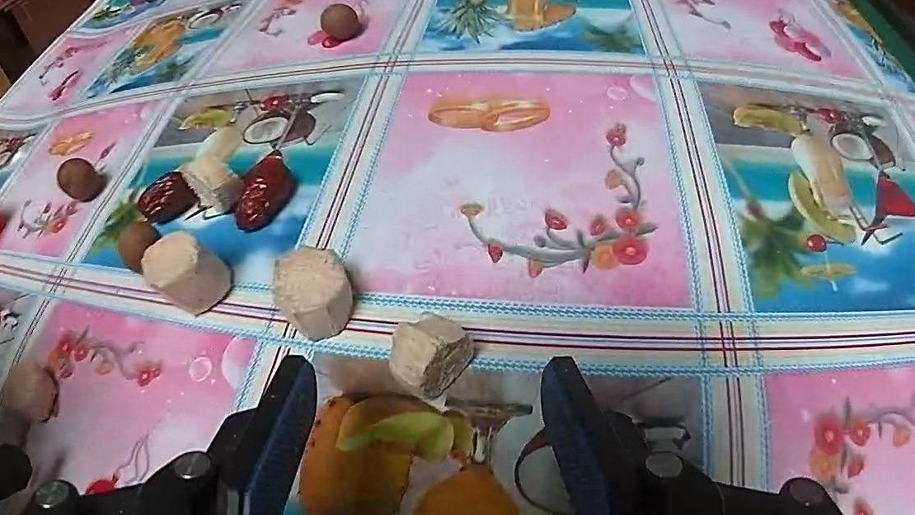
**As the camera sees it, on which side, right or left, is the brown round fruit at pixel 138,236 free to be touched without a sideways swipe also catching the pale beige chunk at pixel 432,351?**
left

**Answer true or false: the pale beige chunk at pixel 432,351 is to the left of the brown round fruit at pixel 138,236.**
false

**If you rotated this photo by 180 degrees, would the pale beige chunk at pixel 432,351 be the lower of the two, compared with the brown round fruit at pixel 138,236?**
no

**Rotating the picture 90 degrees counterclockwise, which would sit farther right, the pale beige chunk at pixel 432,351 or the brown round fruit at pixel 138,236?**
the pale beige chunk

